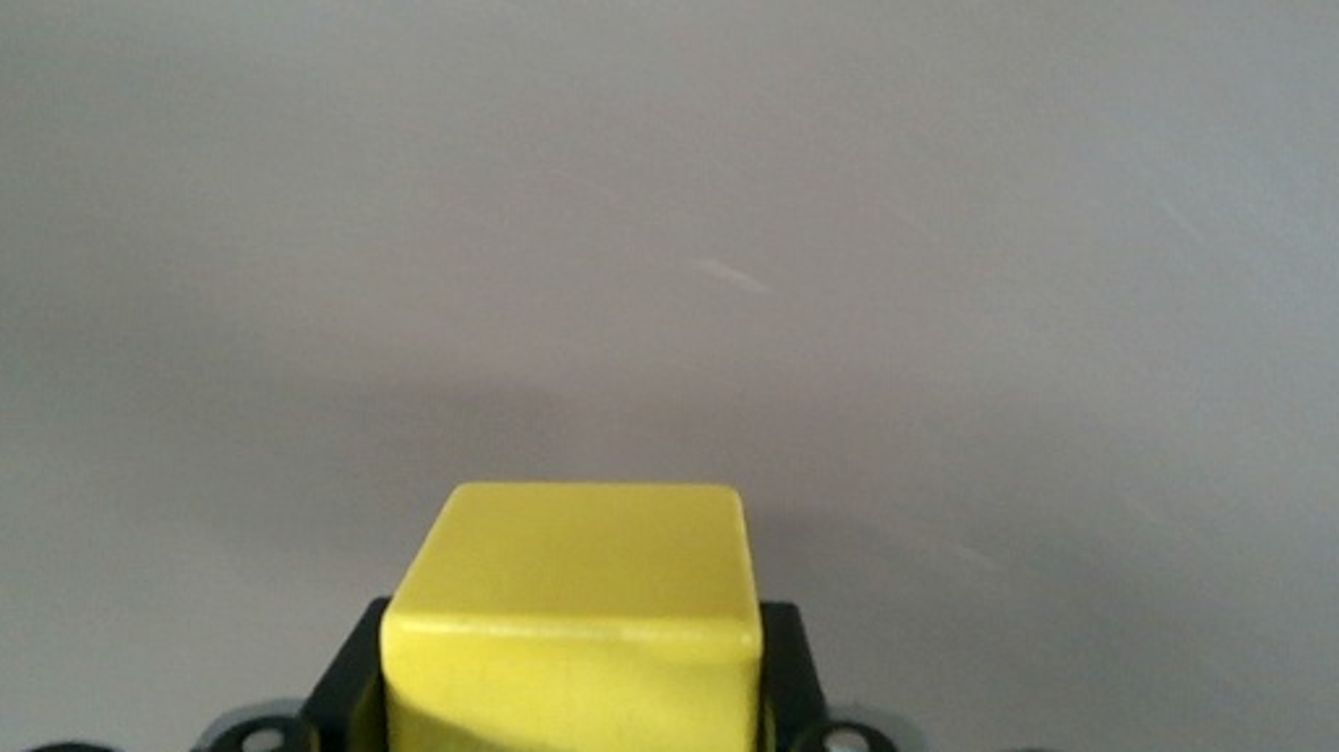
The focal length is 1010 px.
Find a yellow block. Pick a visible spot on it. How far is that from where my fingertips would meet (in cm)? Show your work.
Where the fingertips would meet: pixel (590, 659), depth: about 16.4 cm
Yellow block: pixel (572, 625), depth: about 13.1 cm
Forward = object depth - fingertip depth = 13.1 - 16.4 = -3.3 cm
Right of the fingertips: about 0.0 cm
Down from the fingertips: about -1.6 cm
Total distance = sqrt(forward^2 + right^2 + down^2) = sqrt((-3.3)^2 + 0.0^2 + (-1.6)^2) = 3.7 cm
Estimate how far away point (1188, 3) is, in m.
0.224
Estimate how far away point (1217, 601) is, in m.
0.244
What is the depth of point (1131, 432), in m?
0.239
